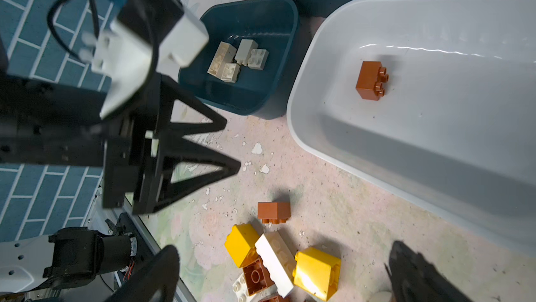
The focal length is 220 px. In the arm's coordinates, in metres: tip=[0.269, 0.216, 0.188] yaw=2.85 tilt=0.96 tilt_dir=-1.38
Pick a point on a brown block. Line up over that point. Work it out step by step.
Brown block: pixel (273, 212)
Where the gripper would land: (368, 230)
Error right in the image ~ -0.103 m
Error up in the image ~ 0.018 m
Image right, in the arm's axes = (cos(yaw), sin(yaw)) = (cos(2.85), sin(2.85)) = (-0.958, 0.287)
Image up, in the arm's axes = (-sin(yaw), cos(yaw)) = (-0.287, -0.958)
Move = error right * image right + error up * image up = -0.103 * (-0.958, 0.287) + 0.018 * (-0.287, -0.958) = (0.094, -0.047) m
Goal = tip + move = (0.269, 0.216) + (0.094, -0.047) = (0.363, 0.169) m
Length of the move = sqrt(0.094**2 + (-0.047)**2) = 0.105 m
Lined up before moving (within 0.02 m)? 0.105 >= 0.02, so no
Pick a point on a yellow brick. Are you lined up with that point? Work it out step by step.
Yellow brick: pixel (240, 243)
Where the gripper would land: (368, 230)
Error right in the image ~ -0.156 m
Error up in the image ~ -0.017 m
Image right, in the arm's axes = (cos(yaw), sin(yaw)) = (cos(2.85), sin(2.85)) = (-0.958, 0.287)
Image up, in the arm's axes = (-sin(yaw), cos(yaw)) = (-0.287, -0.958)
Move = error right * image right + error up * image up = -0.156 * (-0.958, 0.287) + (-0.017) * (-0.287, -0.958) = (0.154, -0.028) m
Goal = tip + move = (0.269, 0.216) + (0.154, -0.028) = (0.423, 0.188) m
Length of the move = sqrt(0.154**2 + (-0.028)**2) = 0.157 m
Lined up (within 0.02 m)? 0.157 >= 0.02, so no
